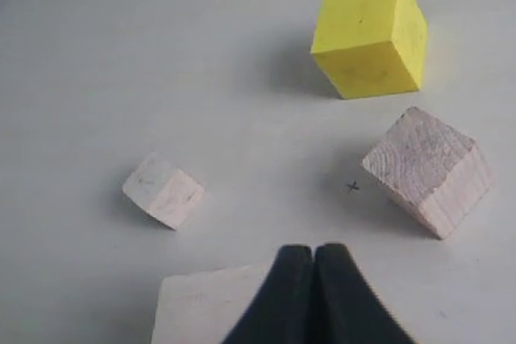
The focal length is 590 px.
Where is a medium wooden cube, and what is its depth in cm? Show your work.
Pixel: (429, 166)
Edge pixels: (388, 131), (474, 205)
Size in pixels = √((474 − 388)² + (205 − 131)²) = 113 px
Physical size ≈ 6.8 cm
Depth = focal length × physical size ÷ size in pixels = 590 × 6.8 ÷ 113 = 35.5 cm
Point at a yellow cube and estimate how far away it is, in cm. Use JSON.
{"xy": [370, 35], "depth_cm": 38.5}
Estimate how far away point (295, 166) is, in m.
0.44
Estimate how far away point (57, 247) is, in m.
0.52
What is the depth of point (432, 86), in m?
0.41
